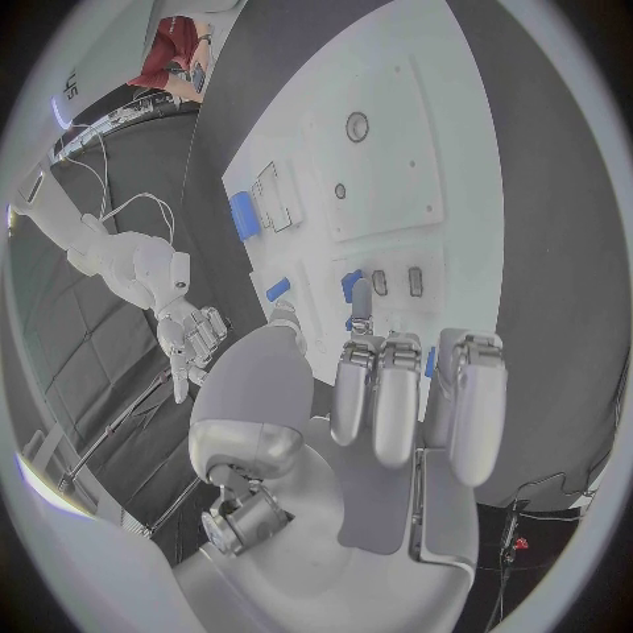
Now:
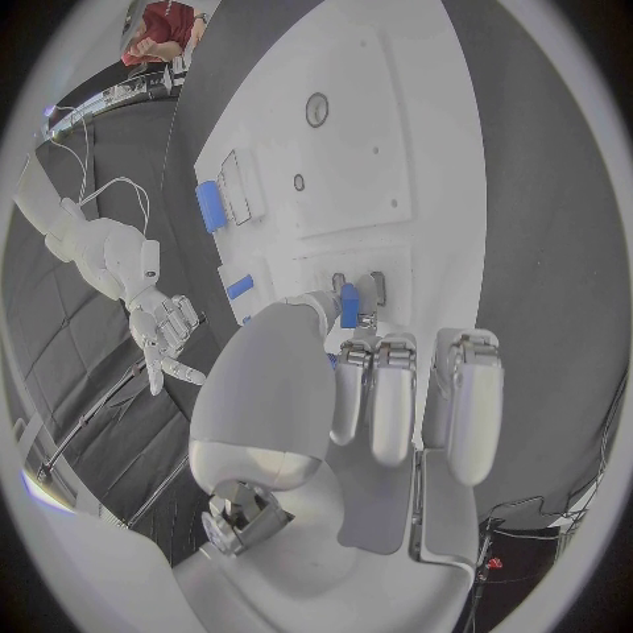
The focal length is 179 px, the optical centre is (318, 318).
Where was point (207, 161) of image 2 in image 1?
[237, 174]
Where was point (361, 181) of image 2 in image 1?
[400, 190]
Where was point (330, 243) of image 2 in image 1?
[370, 244]
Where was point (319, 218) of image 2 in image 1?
[361, 222]
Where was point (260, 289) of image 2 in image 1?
[297, 290]
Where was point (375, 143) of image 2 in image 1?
[410, 157]
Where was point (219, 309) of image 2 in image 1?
[247, 315]
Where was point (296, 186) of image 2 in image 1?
[337, 194]
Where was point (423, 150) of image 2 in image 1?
[451, 163]
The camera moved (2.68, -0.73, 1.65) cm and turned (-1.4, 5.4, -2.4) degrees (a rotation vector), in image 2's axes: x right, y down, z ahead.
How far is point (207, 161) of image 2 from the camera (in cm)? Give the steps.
In image 1: (237, 174)
Lens distortion: too large to triangulate
Depth: about 20.8 cm
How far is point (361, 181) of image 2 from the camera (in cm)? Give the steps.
In image 1: (400, 190)
Lens distortion: too large to triangulate
Depth: about 10.3 cm
